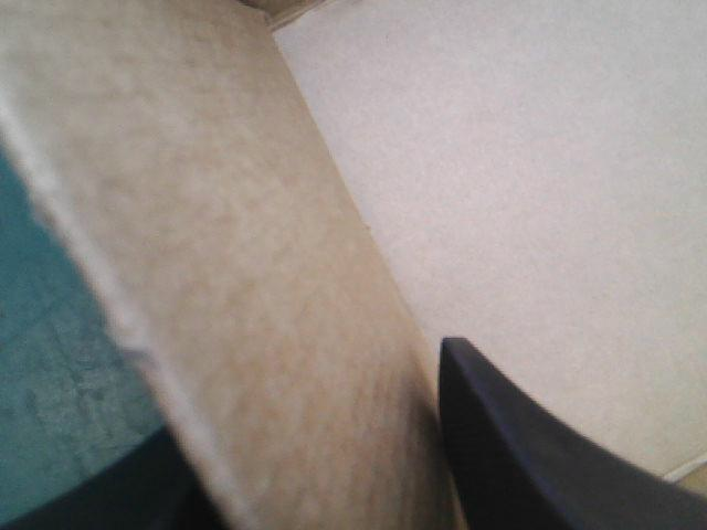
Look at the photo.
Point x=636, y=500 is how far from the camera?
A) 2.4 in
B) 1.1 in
A)
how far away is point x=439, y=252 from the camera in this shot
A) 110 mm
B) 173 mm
B)
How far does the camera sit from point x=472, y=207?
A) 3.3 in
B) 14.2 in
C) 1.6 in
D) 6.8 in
D)
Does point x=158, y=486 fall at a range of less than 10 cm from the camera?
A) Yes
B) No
A)
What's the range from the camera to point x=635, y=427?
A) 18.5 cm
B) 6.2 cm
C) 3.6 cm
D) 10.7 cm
A)
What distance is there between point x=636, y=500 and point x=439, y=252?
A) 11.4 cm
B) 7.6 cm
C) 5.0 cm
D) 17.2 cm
A)
